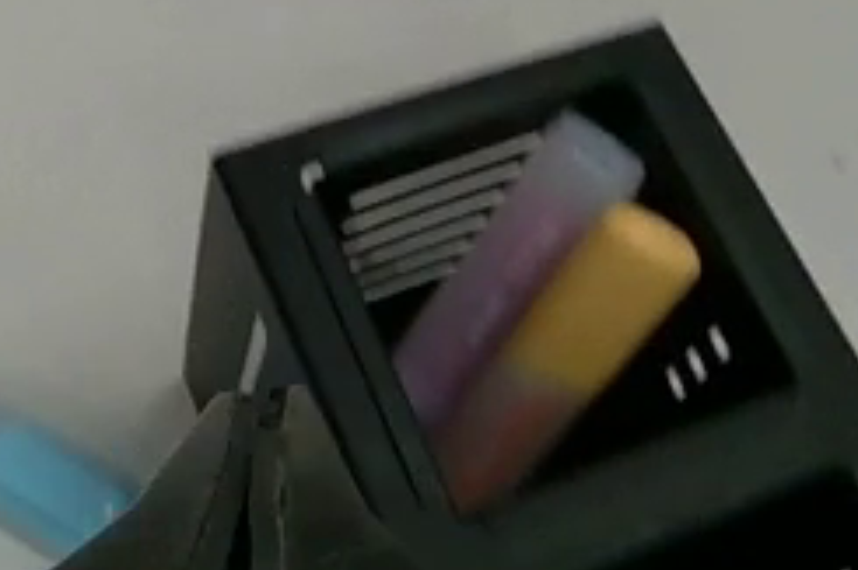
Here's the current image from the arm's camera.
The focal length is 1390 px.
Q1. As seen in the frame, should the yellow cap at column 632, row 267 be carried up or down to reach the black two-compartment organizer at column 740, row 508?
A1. down

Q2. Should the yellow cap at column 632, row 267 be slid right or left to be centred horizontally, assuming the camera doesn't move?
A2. left

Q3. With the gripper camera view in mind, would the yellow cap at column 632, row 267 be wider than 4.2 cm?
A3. Nope.

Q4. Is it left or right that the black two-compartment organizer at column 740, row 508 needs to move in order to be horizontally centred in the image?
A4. left

